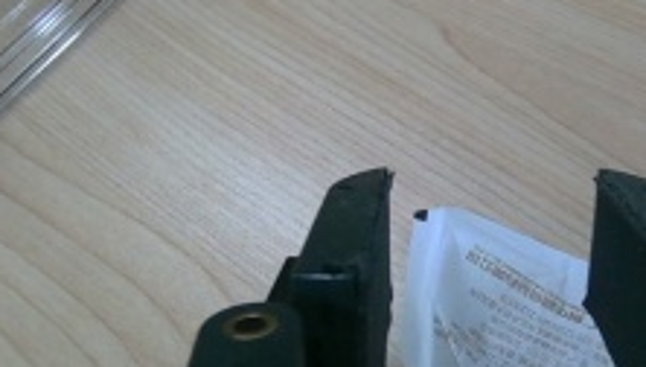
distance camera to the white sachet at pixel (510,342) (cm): 14.0
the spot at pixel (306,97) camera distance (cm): 19.0
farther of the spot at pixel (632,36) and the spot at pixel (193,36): spot at pixel (193,36)
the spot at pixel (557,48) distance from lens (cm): 18.0
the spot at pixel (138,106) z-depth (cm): 20.0
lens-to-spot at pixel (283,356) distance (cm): 6.6
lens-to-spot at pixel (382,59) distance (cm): 19.1
